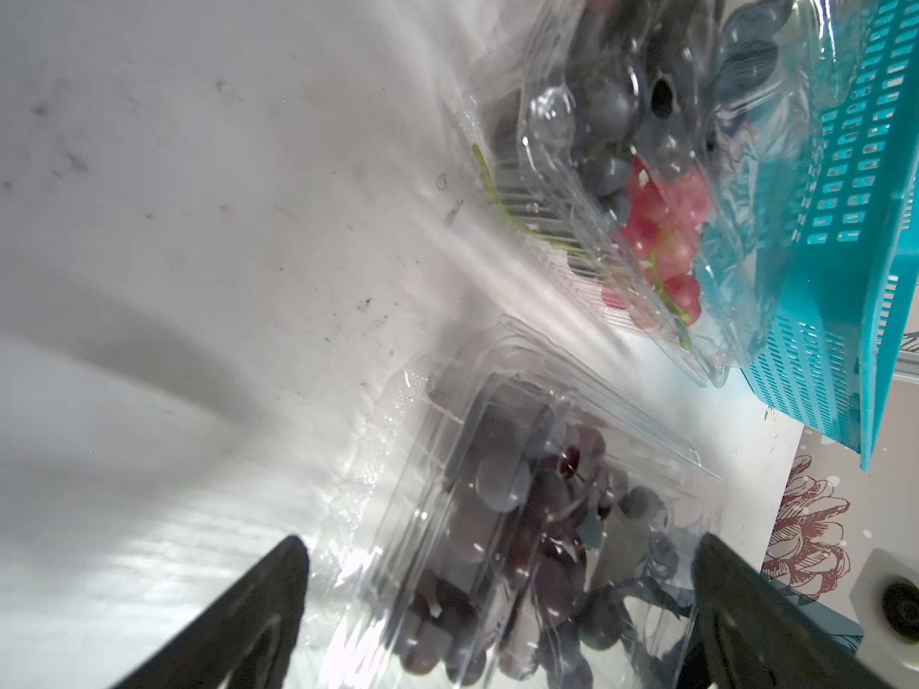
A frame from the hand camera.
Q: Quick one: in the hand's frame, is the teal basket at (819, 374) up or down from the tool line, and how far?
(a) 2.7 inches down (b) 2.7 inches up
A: a
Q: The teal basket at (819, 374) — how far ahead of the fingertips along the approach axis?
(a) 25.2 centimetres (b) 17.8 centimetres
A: b
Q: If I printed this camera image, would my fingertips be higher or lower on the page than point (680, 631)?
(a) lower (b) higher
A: b
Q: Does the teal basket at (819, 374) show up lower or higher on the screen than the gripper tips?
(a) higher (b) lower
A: a
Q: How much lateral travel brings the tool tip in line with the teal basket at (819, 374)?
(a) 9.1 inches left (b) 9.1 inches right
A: b
